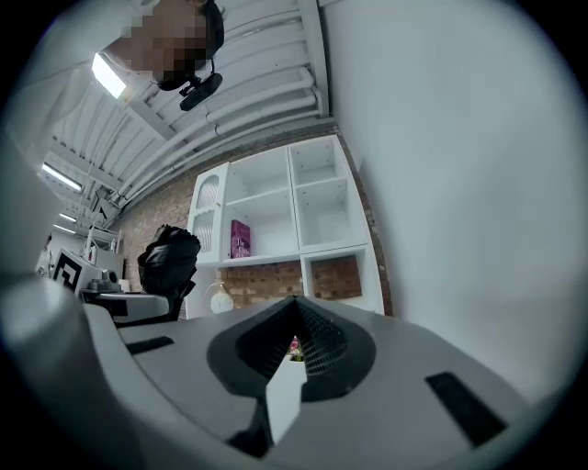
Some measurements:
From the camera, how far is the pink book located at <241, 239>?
33.1 in
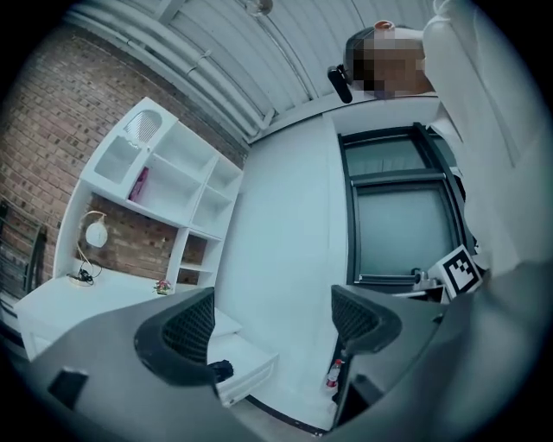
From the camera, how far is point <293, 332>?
25.0 in
